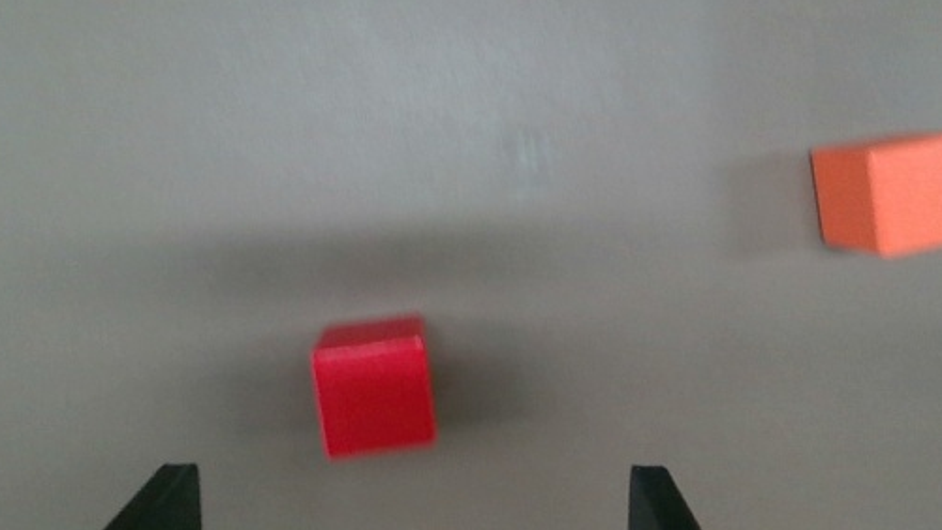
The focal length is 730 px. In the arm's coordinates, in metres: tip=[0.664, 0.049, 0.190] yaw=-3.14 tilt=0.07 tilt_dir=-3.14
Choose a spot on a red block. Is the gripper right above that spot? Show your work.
Red block: at (367, 363)
Spot straight below the gripper: (415, 297)
Offset right in the picture ≈ -0.021 m
Offset up in the picture ≈ -0.019 m
Picture right, in the arm's axes = (cos(yaw), sin(yaw)) = (cos(-3.14), sin(-3.14)) = (-1.000, -0.002)
Picture up, in the arm's axes = (-sin(yaw), cos(yaw)) = (0.002, -1.000)
Move = offset right × picture right + offset up × picture up = -0.021 × (-1.000, -0.002) + (-0.019) × (0.002, -1.000) = (0.021, 0.019) m
New position = tip + move = (0.664, 0.049) + (0.021, 0.019) = (0.685, 0.068) m
Distance to move = √(0.021² + 0.019²) = 0.028 m
Lined up (within 0.02 m)? 0.028 ≥ 0.02, so no
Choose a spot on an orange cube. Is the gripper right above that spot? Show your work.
Orange cube: at (894, 198)
Spot straight below the gripper: (415, 297)
Offset right in the picture ≈ 0.218 m
Offset up in the picture ≈ 0.048 m
Picture right, in the arm's axes = (cos(yaw), sin(yaw)) = (cos(-3.14), sin(-3.14)) = (-1.000, -0.002)
Picture up, in the arm's axes = (-sin(yaw), cos(yaw)) = (0.002, -1.000)
Move = offset right × picture right + offset up × picture up = 0.218 × (-1.000, -0.002) + 0.048 × (0.002, -1.000) = (-0.218, -0.048) m
New position = tip + move = (0.664, 0.049) + (-0.218, -0.048) = (0.446, 0.001) m
Distance to move = √((-0.218)² + (-0.048)²) = 0.223 m
Lined up (within 0.02 m)? 0.223 ≥ 0.02, so no
